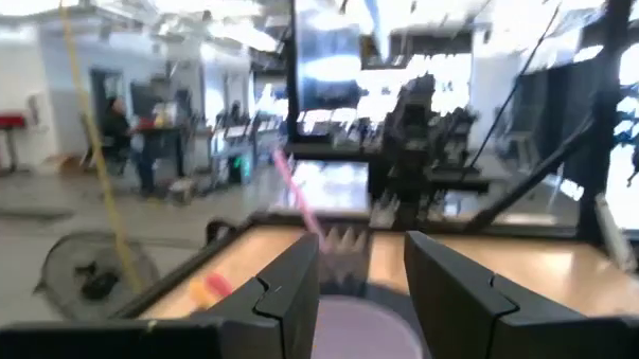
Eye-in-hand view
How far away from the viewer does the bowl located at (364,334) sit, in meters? 0.321 meters
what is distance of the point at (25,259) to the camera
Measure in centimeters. 269.2 centimeters
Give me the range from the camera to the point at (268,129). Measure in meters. 5.338 meters
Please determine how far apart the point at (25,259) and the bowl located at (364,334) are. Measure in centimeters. 335.2 centimeters
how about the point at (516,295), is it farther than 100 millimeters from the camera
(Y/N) N
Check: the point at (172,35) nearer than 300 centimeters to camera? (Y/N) N
